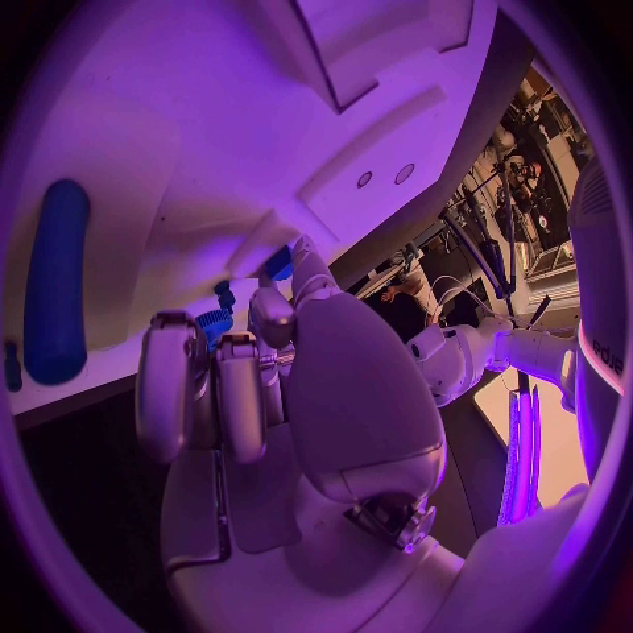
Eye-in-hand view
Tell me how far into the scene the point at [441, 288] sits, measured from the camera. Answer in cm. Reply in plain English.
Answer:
The distance from the camera to the point at [441, 288] is 113.5 centimetres.
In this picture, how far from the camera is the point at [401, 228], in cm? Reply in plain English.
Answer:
Along the camera's viewing axis, the point at [401, 228] is 32.3 centimetres out.
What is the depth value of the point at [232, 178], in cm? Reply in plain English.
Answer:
The point at [232, 178] sits 6.6 centimetres from the camera.
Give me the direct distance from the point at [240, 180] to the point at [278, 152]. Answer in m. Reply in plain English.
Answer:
The point at [240, 180] and the point at [278, 152] sit about 0.020 metres from each other.
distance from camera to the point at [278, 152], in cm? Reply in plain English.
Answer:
From where the picture was taken, the point at [278, 152] is about 6.8 centimetres away.
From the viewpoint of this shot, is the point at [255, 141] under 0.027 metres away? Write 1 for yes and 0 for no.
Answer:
0
